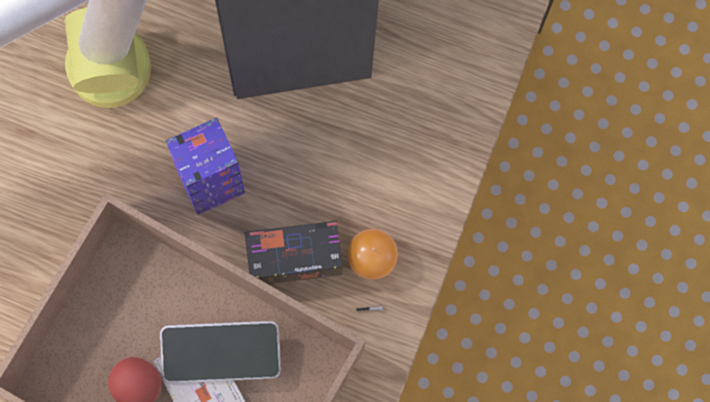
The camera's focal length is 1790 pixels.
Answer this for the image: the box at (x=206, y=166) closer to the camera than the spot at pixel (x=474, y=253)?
Yep.
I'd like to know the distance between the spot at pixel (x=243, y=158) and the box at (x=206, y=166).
Roughly 21 centimetres in a straight line.
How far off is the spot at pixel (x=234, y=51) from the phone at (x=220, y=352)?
42 centimetres
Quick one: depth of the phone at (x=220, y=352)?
Its depth is about 242 centimetres.
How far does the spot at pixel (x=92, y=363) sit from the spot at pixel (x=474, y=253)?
Somewhere around 92 centimetres.
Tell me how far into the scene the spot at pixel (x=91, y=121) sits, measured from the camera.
About 253 centimetres from the camera.
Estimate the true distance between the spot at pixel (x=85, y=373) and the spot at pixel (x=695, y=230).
I'd say 123 centimetres.
